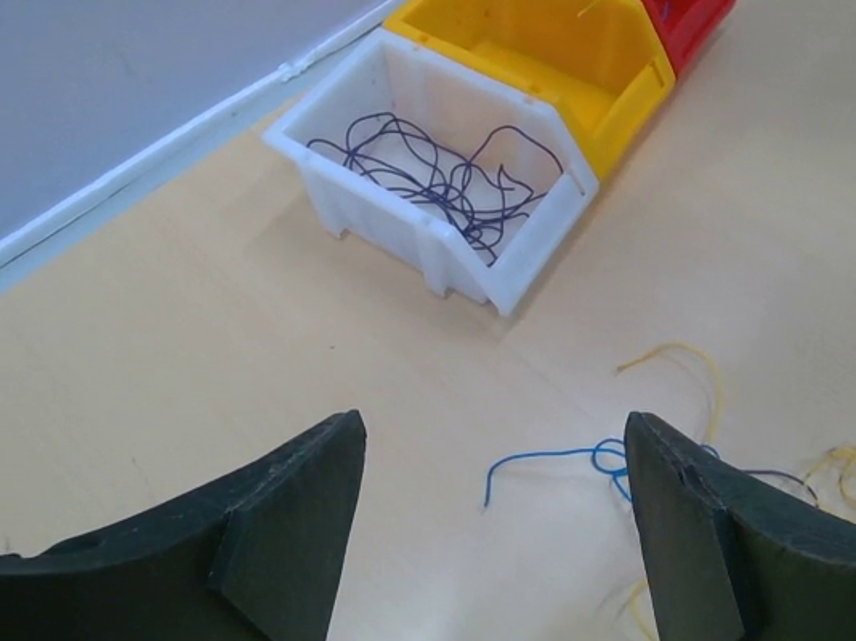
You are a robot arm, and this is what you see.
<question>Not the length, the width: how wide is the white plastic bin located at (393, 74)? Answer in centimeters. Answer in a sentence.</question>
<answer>Side to side, the width of the white plastic bin located at (393, 74) is about 12.8 centimeters.</answer>
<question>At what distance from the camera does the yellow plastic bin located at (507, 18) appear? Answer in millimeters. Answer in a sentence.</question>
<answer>The z-distance from the camera to the yellow plastic bin located at (507, 18) is 500 millimeters.</answer>
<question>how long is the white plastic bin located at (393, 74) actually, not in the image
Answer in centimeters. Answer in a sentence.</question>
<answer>The physical length of the white plastic bin located at (393, 74) comes to roughly 18.5 centimeters.</answer>
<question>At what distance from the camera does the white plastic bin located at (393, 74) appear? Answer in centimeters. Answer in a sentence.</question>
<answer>From the lens, the white plastic bin located at (393, 74) is about 43.6 centimeters away.</answer>
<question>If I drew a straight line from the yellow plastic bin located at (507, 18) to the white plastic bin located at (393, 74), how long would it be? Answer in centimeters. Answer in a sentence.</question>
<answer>The Euclidean distance from the yellow plastic bin located at (507, 18) to the white plastic bin located at (393, 74) measures 12.6 centimeters.</answer>
